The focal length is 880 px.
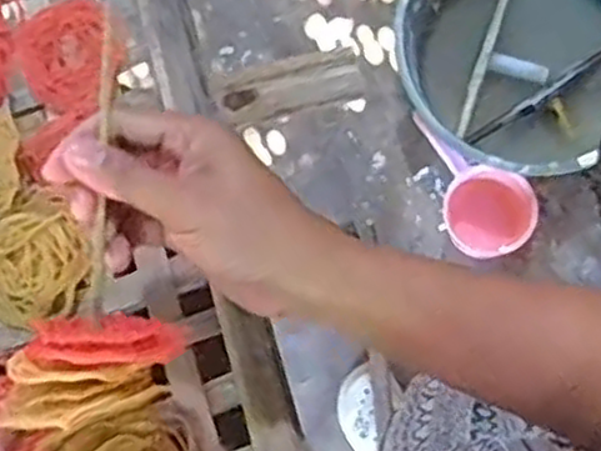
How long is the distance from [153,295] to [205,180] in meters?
0.150

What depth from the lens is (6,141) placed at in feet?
1.815

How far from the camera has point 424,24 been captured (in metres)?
1.419

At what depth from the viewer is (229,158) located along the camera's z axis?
0.413m

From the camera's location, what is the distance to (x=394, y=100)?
1493 mm

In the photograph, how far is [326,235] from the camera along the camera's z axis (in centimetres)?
40.5

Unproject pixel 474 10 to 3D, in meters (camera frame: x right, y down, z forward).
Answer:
(0.307, -0.371, 1.515)

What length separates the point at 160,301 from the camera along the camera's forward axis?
0.533 meters

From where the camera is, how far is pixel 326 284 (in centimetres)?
40.1

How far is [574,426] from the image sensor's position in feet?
1.351

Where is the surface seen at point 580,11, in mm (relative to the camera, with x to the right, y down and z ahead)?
(470, -355, 1431)

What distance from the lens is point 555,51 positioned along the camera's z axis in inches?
58.27

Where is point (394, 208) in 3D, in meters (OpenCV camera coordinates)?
(0.164, -0.028, 1.476)
